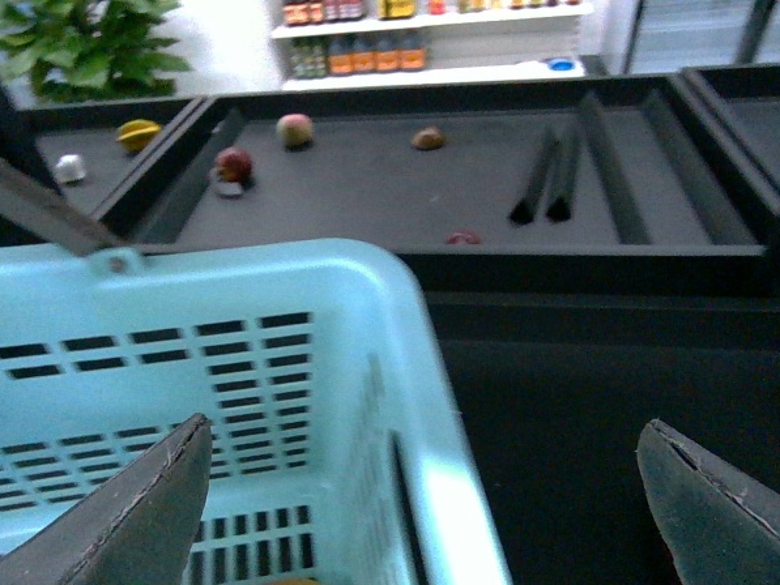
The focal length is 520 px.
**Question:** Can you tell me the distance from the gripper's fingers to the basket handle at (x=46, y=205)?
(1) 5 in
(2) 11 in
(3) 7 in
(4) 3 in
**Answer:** (3)

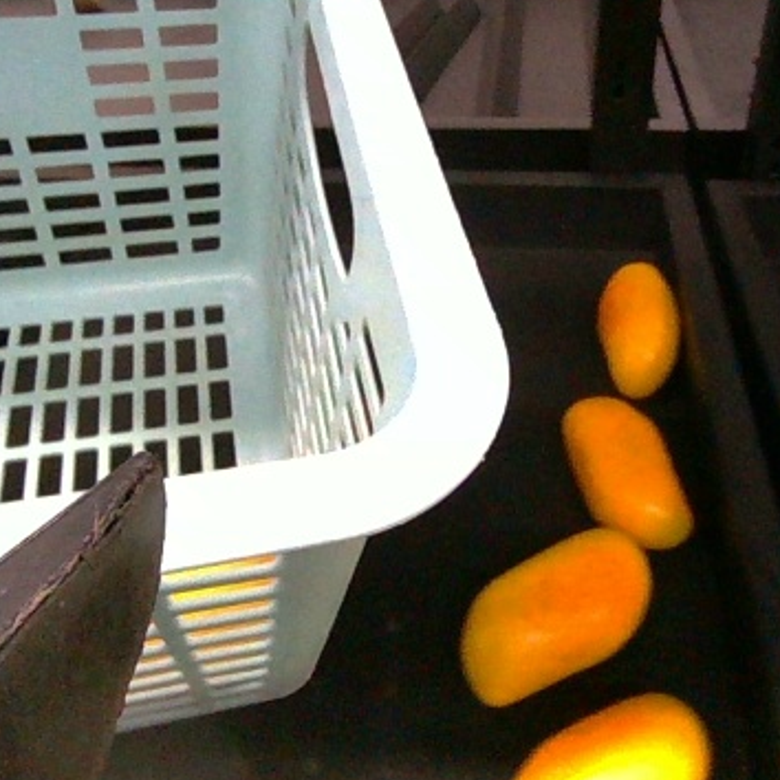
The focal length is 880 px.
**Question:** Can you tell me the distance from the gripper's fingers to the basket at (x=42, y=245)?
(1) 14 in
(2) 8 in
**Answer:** (1)

